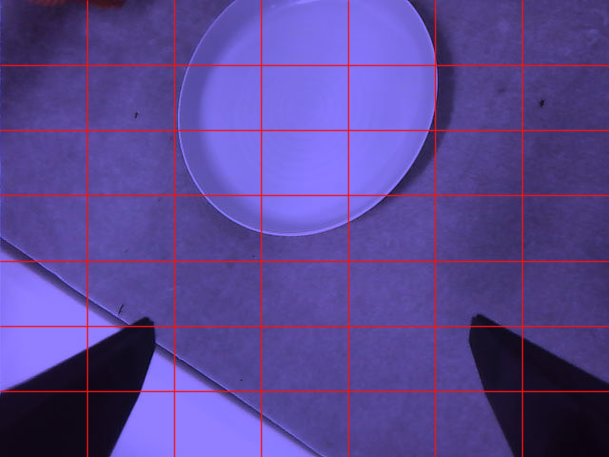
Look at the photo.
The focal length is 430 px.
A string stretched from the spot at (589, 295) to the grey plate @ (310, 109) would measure 20.5 centimeters.
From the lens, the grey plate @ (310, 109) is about 30.1 centimeters away.
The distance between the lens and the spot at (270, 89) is 31.3 centimeters.
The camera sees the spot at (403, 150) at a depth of 27.0 centimeters.
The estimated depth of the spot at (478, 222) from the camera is 25.9 centimeters.
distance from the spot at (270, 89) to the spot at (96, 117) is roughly 16.7 centimeters
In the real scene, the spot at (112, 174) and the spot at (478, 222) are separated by 28.7 centimeters, point to point.
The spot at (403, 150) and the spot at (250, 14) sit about 15.6 centimeters from each other.
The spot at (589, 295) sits 23.6 centimeters from the camera.
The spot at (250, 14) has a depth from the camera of 31.6 centimeters.
